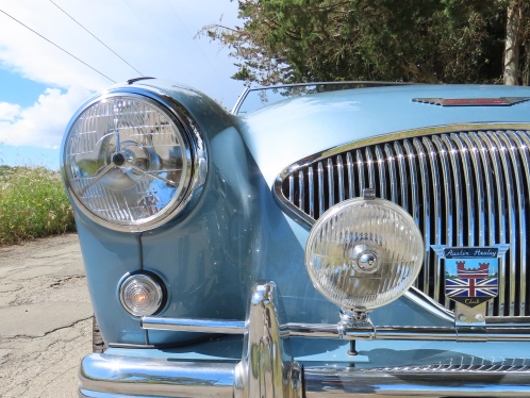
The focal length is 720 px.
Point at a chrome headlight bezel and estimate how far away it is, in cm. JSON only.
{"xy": [187, 154], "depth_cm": 97.1}
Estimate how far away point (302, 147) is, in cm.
108.5
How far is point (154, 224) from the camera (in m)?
0.980
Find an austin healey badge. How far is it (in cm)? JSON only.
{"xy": [471, 272], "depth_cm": 94.7}
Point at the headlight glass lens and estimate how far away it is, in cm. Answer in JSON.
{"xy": [127, 162], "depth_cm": 96.2}
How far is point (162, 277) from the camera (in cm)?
101.0
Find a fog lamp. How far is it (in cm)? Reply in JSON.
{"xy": [364, 253], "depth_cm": 84.8}
